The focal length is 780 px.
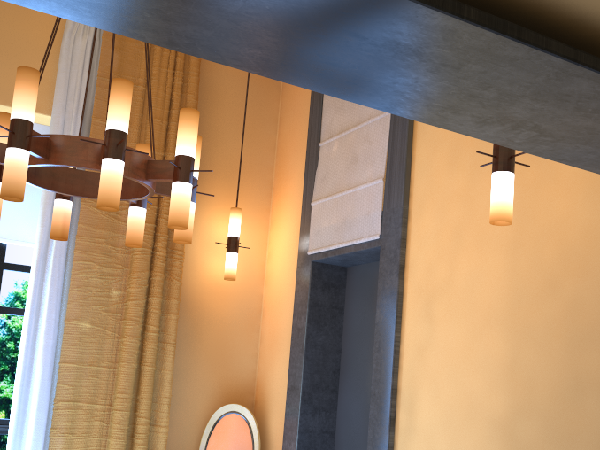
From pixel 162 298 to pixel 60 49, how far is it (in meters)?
1.83

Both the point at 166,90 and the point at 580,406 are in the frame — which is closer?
the point at 580,406

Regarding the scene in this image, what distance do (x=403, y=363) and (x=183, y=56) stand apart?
2.88 m

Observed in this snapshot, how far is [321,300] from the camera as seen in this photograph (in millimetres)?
5379

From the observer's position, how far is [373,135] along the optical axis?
16.2 feet

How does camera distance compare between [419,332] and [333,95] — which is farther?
[419,332]

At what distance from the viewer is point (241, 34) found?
1887 mm

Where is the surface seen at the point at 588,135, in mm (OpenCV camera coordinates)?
(861, -269, 2321)

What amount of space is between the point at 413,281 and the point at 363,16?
2760mm

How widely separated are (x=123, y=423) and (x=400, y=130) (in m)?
2.63

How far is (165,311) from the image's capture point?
18.2 ft

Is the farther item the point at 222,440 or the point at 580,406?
the point at 222,440

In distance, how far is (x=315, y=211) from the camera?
5424mm

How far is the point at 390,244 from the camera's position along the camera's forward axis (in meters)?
4.54

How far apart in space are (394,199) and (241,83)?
2158 millimetres

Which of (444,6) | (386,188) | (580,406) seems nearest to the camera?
(444,6)

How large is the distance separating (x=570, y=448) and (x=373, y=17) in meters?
2.19

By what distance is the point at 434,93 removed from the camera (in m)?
2.12

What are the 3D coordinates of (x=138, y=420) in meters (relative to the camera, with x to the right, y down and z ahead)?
(-1.09, 1.31, 5.29)

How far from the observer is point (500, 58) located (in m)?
1.87

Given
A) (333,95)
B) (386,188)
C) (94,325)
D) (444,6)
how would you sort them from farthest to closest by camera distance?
(94,325) → (386,188) → (333,95) → (444,6)

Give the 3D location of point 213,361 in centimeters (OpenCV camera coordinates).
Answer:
(-64, 101, 581)

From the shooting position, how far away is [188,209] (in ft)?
11.4
